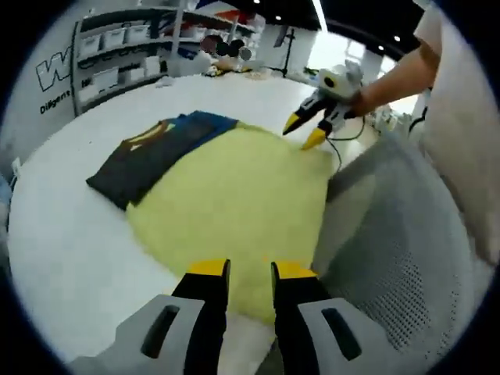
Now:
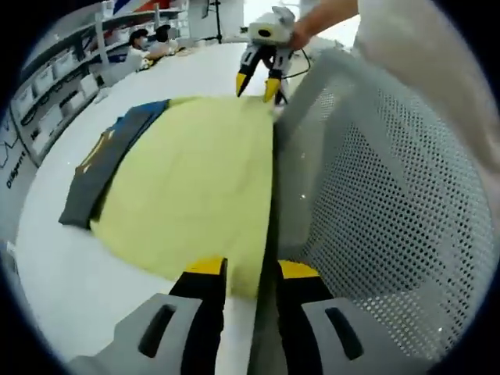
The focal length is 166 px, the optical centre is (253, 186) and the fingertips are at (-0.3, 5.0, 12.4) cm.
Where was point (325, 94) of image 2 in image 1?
[382, 171]
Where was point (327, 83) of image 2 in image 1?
[388, 164]
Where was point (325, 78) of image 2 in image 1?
[387, 157]
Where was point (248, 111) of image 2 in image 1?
[307, 163]
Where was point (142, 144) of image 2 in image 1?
[203, 154]
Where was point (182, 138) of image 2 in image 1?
[245, 166]
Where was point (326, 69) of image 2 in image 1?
[389, 149]
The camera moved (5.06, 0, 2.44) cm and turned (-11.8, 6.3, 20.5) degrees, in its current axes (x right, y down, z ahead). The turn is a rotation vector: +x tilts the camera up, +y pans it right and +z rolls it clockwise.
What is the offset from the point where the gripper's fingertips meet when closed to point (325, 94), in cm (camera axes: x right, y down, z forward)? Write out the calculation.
Same point in image 1: (382, 171)
Lens distortion: too large to triangulate
Depth by eye ≈ 18.5 cm
Right of the camera ≈ 9.8 cm
Down from the camera ≈ -12.6 cm
From the fingertips = (right, down, depth) - fingertips = (9.8, -12.6, 18.5) - (-0.3, 5.0, 12.4) = (10.1, -17.6, 6.1) cm
Would closing now pinch that exact spot? no
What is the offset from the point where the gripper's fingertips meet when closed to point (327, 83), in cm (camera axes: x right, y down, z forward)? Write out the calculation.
Same point in image 1: (388, 164)
Lens distortion: too large to triangulate
Depth by eye ≈ 17.9 cm
Right of the camera ≈ 10.2 cm
Down from the camera ≈ -14.1 cm
From the fingertips = (right, down, depth) - fingertips = (10.2, -14.1, 17.9) - (-0.3, 5.0, 12.4) = (10.5, -19.1, 5.5) cm
Would closing now pinch that exact spot? no
